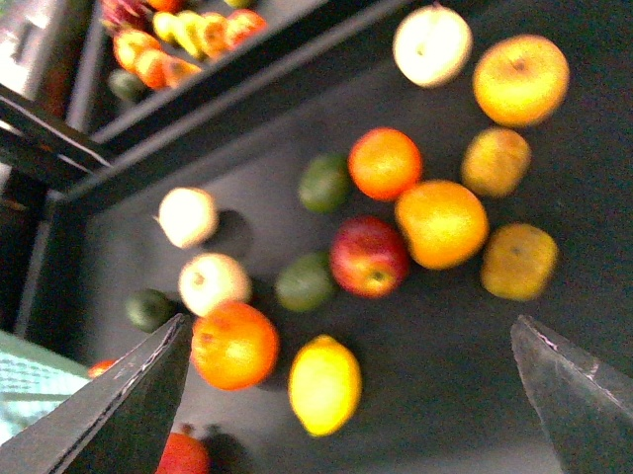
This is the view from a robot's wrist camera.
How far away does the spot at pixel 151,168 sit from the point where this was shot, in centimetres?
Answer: That's 73.6 centimetres.
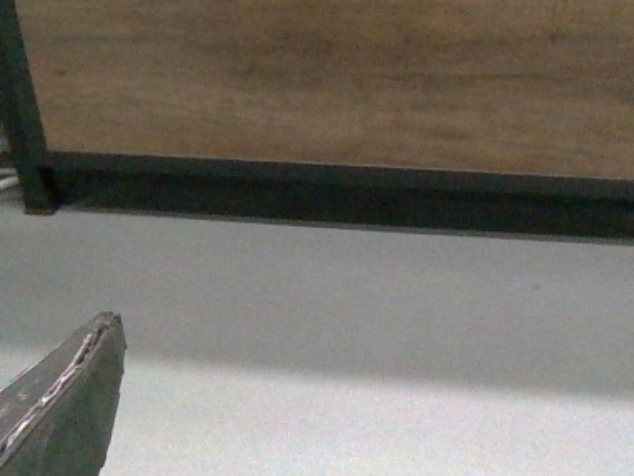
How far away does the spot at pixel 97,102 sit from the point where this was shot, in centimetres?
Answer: That's 97.1 centimetres.
